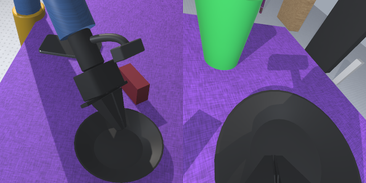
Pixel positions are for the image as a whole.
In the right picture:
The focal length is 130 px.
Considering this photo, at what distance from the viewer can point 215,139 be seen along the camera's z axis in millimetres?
128

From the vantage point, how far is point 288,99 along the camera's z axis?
0.181 m

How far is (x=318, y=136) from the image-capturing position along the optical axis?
0.176 meters

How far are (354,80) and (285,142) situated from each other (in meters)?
2.489

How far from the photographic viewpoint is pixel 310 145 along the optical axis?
16.7 cm

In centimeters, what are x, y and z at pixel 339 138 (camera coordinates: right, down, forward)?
(8.3, 6.1, 17.2)

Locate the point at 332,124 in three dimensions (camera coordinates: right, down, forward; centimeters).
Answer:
(7.8, 4.4, 18.0)

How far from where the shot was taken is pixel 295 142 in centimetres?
16.0

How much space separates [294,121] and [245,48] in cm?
16.4

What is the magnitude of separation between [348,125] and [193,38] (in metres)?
0.301

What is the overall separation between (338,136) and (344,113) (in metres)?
0.083

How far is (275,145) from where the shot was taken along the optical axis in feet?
0.484

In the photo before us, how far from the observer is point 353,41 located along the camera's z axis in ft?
5.347

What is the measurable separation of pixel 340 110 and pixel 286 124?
0.422 ft

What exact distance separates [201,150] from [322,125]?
15.0 centimetres

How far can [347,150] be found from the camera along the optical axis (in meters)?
0.163

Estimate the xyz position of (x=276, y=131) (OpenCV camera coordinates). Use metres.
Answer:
(0.003, 0.050, 0.159)

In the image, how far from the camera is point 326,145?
170 millimetres
